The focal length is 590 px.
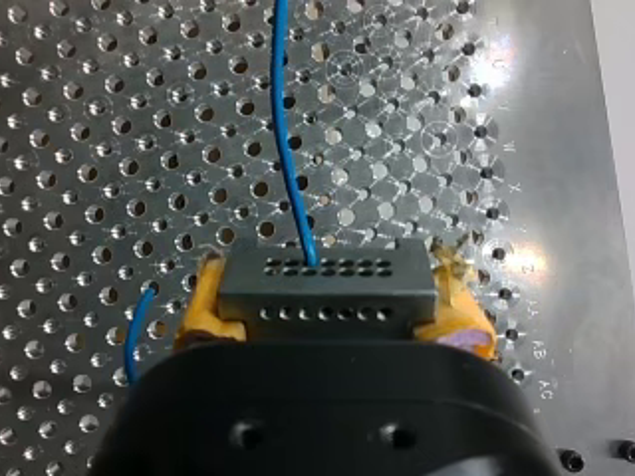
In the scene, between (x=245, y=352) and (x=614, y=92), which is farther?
(x=614, y=92)

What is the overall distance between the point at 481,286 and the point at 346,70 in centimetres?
12.5

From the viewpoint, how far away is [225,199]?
29.2 cm

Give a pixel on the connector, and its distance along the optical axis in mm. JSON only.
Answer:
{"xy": [324, 288], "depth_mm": 117}

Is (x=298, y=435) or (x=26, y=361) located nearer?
(x=298, y=435)

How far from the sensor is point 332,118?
0.290m

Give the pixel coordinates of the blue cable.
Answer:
(280,139)

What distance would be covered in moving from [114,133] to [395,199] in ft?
0.461

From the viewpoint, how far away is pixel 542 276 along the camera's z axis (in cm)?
29.1

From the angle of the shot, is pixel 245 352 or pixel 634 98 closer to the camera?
pixel 245 352

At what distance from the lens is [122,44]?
29.0 centimetres

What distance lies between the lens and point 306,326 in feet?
0.388

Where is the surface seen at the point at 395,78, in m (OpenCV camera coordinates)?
(0.038, -0.078, 0.290)

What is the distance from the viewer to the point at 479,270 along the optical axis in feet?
0.956

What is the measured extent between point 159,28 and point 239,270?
0.207 metres

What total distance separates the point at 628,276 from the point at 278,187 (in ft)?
0.581

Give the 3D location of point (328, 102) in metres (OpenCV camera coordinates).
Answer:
(0.005, -0.066, 0.290)

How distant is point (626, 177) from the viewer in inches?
11.87

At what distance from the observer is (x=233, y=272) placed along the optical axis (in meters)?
0.122
